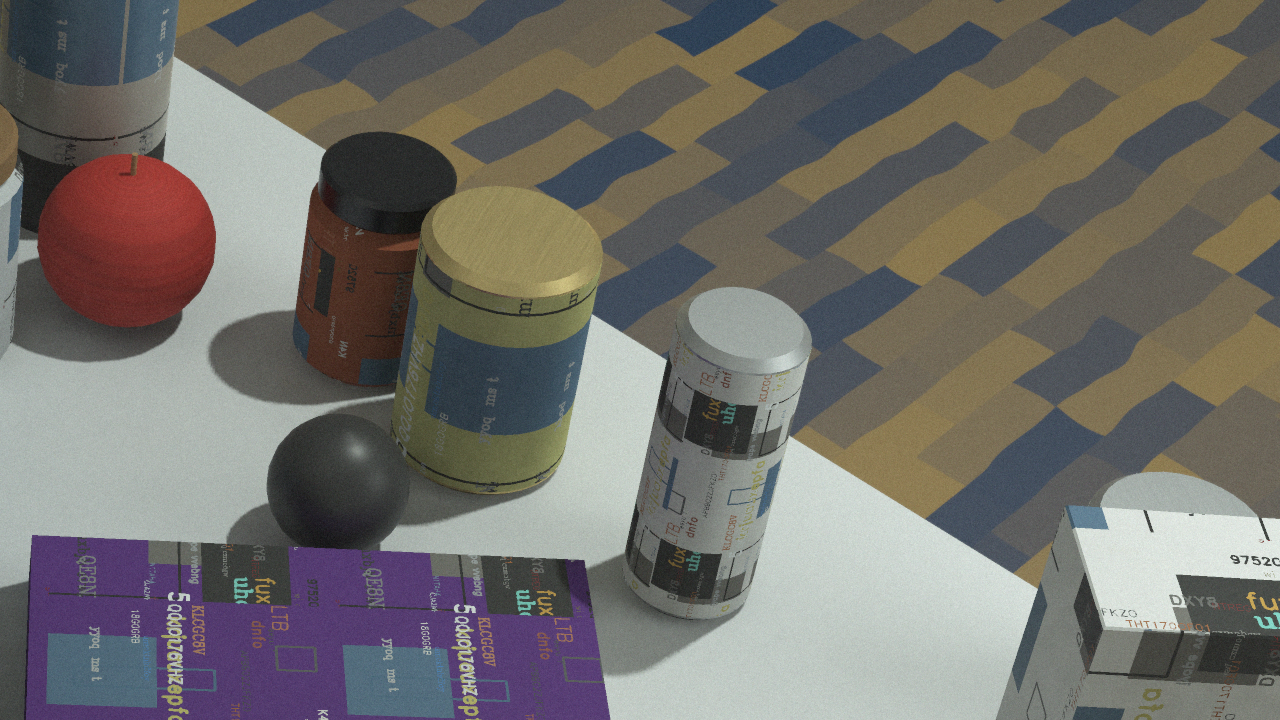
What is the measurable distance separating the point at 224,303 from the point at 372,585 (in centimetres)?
21.4

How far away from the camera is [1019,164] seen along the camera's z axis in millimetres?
2976

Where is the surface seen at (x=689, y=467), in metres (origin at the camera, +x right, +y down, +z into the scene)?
(0.019, 0.042, 1.270)

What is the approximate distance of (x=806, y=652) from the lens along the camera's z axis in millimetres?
1316

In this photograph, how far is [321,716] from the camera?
1205 millimetres

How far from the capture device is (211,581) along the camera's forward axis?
125.3cm

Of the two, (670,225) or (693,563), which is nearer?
(693,563)

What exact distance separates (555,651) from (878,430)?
1392 mm

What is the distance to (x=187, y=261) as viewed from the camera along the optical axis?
1376mm

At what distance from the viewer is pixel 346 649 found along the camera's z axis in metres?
1.236

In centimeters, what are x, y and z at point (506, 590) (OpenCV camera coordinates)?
(-5.2, 9.0, 127.8)

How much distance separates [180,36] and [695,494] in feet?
5.652

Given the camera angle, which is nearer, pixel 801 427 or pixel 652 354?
pixel 652 354

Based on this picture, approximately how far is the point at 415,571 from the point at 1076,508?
0.309 metres

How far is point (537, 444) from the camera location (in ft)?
4.420

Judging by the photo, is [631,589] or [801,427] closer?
[631,589]

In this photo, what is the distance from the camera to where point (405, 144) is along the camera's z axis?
54.31 inches
